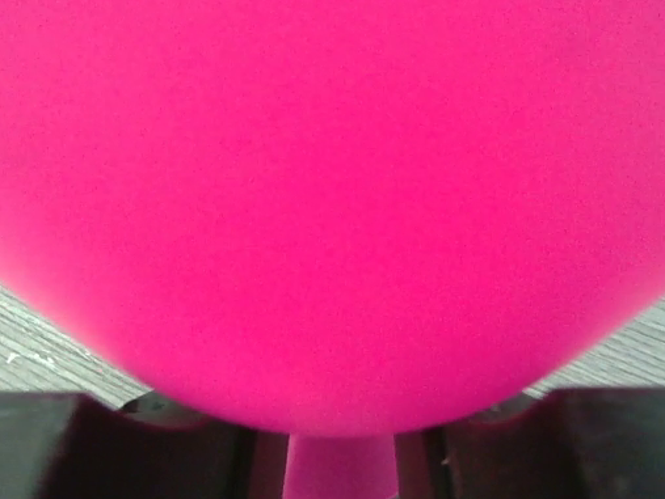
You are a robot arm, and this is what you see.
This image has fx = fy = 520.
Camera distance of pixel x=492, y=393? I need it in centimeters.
6.4 centimeters
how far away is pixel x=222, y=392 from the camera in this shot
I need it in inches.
2.5 inches
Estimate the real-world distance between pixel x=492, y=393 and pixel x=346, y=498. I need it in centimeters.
10.0 centimeters
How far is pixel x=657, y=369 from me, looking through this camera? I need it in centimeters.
16.8 centimeters
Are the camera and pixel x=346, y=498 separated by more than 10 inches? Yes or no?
No
